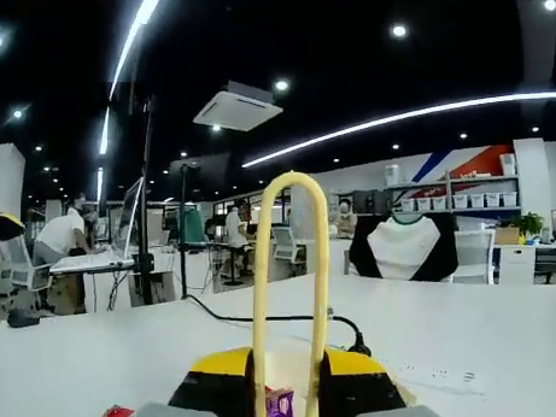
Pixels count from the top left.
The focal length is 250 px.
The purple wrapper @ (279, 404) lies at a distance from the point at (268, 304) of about 19in.
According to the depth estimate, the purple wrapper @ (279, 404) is 6in from the camera.
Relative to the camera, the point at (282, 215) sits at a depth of 263in.
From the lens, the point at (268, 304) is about 25in away.
